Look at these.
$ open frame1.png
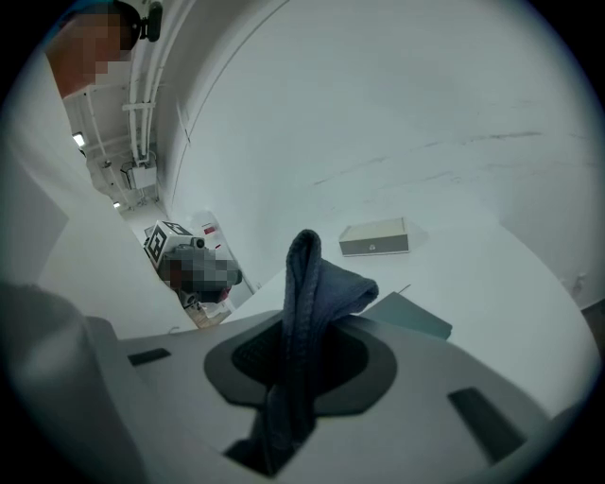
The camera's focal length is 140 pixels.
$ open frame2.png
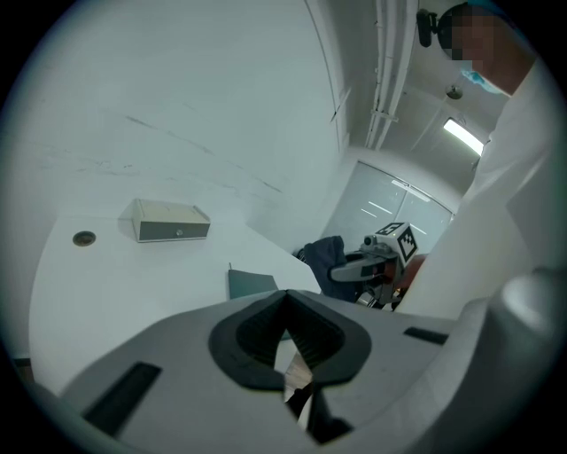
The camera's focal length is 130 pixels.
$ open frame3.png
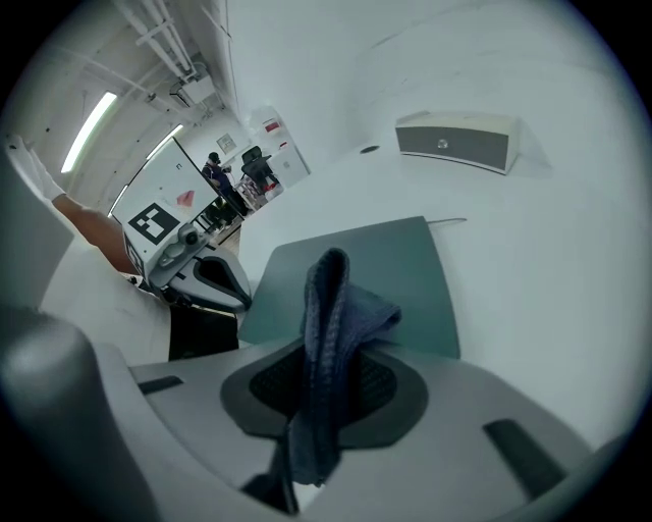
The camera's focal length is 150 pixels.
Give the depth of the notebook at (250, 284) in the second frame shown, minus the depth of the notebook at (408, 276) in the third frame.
227 mm.
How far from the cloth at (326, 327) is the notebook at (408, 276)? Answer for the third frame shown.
82 mm.
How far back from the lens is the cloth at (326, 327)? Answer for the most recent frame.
83 mm.
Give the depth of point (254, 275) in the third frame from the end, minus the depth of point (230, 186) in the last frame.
-1079 mm.
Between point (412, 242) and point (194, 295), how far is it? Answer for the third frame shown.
249 mm.
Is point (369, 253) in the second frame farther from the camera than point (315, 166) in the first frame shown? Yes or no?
No.
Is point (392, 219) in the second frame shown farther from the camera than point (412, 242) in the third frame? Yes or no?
Yes.
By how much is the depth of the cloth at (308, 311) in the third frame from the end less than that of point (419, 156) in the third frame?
191 mm.
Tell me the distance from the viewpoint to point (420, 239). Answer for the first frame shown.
410 mm.
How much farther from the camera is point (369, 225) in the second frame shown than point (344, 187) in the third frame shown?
1849 mm.
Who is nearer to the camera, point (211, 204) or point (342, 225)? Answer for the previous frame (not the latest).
Point (211, 204).
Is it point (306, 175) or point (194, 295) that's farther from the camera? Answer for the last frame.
Point (306, 175).
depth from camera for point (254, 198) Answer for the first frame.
882 mm.
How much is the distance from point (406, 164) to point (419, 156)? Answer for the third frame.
49 mm.
